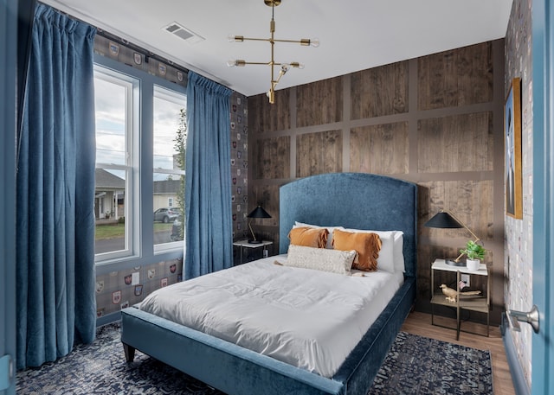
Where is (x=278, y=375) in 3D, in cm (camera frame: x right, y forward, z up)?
(1, 156, -90)

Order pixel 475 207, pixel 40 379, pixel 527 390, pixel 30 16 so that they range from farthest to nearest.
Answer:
pixel 475 207 → pixel 40 379 → pixel 527 390 → pixel 30 16

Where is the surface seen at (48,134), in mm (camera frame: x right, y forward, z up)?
(-1756, 2375, 485)

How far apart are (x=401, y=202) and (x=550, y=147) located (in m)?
2.67

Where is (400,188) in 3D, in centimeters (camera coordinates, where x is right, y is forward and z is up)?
(132, 332, 9)

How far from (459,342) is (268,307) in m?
1.80

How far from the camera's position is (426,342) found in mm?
2625

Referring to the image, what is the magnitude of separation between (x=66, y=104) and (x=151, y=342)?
1.99 metres

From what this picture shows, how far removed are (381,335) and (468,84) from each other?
8.58ft

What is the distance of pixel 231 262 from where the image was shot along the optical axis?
165 inches

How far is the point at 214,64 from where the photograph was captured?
359 cm

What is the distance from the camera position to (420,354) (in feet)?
7.94

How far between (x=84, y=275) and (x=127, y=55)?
6.97ft

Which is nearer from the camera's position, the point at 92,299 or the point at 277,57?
the point at 92,299

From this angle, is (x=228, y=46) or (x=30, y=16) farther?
(x=228, y=46)

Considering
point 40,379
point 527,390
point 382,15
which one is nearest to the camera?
point 527,390

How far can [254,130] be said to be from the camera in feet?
15.2

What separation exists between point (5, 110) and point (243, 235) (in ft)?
13.7

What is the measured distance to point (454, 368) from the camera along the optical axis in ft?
7.30

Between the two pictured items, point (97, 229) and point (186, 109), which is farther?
point (186, 109)

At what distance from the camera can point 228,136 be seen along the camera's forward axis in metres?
4.18

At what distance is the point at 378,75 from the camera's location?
3.58 metres

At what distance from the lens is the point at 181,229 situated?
12.5 feet
